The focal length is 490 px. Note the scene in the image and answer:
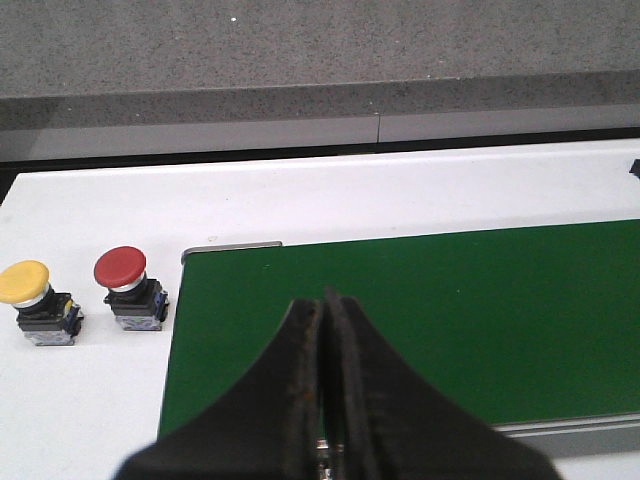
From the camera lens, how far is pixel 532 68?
50.1 cm

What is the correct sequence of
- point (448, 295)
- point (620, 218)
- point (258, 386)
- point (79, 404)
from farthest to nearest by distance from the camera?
1. point (620, 218)
2. point (79, 404)
3. point (448, 295)
4. point (258, 386)

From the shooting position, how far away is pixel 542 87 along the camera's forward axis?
50.7 centimetres

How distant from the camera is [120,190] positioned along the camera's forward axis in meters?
0.54

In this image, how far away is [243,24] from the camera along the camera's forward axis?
0.59 metres

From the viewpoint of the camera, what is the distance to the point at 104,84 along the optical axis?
1.660ft

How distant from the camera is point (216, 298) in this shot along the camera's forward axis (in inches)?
14.10

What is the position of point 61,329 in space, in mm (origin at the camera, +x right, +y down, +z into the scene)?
(-206, 89, 393)

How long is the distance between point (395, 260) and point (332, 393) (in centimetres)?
28.3

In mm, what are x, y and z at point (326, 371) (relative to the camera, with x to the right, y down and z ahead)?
(1, 32, 102)

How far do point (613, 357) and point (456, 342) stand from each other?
3.82 inches

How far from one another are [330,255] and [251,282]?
0.210ft

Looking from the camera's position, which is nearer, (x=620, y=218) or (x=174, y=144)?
(x=620, y=218)

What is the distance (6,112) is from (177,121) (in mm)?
172

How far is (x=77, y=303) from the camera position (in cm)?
44.0

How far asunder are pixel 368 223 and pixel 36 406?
321 mm

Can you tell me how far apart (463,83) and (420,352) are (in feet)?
0.97

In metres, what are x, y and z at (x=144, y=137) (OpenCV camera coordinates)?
(-0.196, -0.089, 0.547)

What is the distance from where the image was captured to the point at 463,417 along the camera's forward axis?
0.205 ft

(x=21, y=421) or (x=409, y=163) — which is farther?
(x=409, y=163)

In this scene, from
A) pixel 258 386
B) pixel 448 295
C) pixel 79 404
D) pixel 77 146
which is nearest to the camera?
pixel 258 386

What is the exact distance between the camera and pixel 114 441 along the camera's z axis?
356mm
